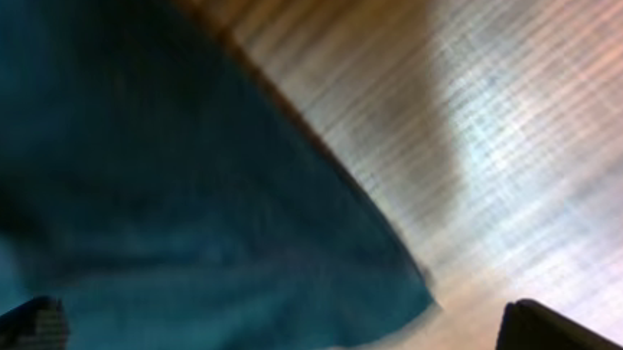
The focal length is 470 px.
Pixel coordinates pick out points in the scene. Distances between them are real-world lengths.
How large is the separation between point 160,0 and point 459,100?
0.06m

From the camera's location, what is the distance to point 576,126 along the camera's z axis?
10.1 centimetres

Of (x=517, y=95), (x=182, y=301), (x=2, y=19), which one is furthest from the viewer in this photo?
(x=182, y=301)

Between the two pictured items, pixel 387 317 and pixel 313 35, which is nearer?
pixel 313 35

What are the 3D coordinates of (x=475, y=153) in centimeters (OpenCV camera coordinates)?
(3.5, -0.5, 10.3)

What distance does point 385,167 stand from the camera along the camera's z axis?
0.336ft

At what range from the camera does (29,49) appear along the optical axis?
7.9 centimetres

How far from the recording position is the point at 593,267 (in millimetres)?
129

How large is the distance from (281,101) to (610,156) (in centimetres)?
7.5

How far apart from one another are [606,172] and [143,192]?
0.340 feet

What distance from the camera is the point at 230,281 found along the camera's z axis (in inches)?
4.66

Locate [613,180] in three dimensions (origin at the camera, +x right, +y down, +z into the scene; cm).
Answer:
(6.9, 0.1, 11.2)

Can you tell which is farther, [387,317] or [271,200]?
[387,317]

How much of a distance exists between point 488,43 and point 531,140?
26 mm

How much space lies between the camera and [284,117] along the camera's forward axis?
0.304 ft

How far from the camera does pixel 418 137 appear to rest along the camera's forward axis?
0.325 feet

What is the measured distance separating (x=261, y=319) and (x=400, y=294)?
0.124 ft

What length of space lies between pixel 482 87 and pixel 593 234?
2.22 inches

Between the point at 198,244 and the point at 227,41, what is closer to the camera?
the point at 227,41

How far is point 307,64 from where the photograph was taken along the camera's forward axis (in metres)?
0.09

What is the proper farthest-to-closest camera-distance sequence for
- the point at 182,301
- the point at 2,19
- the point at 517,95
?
the point at 182,301, the point at 517,95, the point at 2,19

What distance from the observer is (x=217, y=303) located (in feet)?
0.40

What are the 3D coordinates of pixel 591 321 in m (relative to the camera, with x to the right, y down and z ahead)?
(0.082, 0.043, 0.144)
